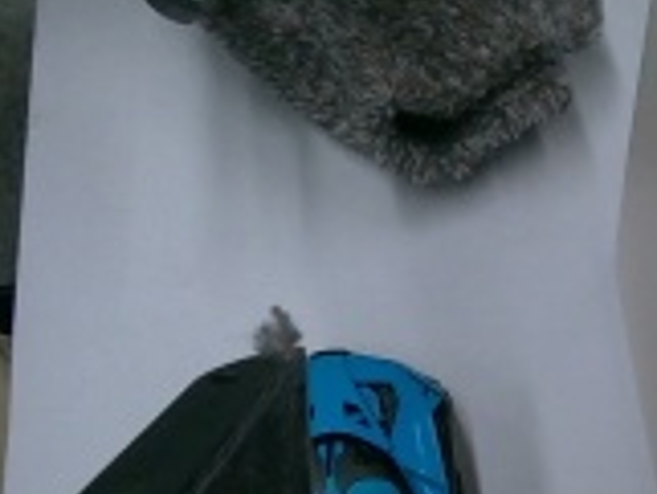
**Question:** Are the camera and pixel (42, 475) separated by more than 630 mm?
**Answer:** no

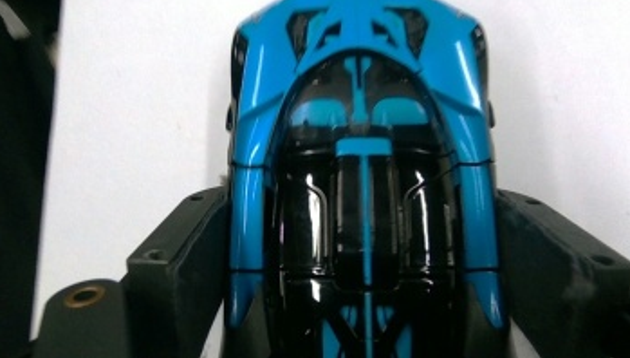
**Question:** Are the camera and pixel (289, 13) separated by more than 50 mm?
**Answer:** yes

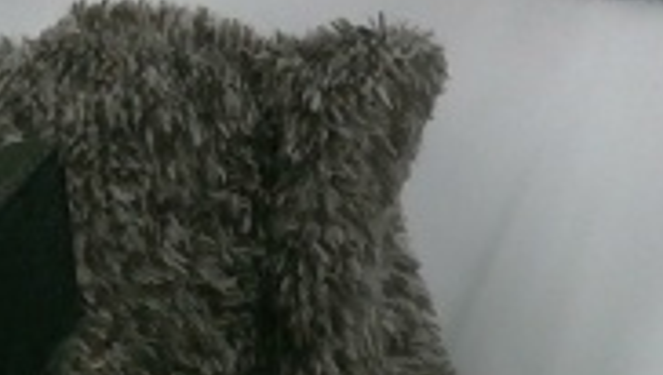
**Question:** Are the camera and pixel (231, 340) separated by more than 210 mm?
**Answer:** no

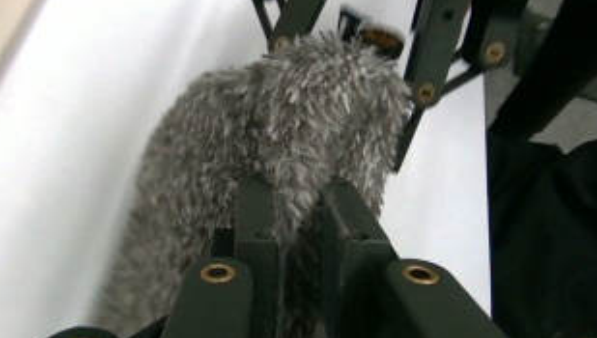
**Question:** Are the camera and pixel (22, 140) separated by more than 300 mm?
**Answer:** no

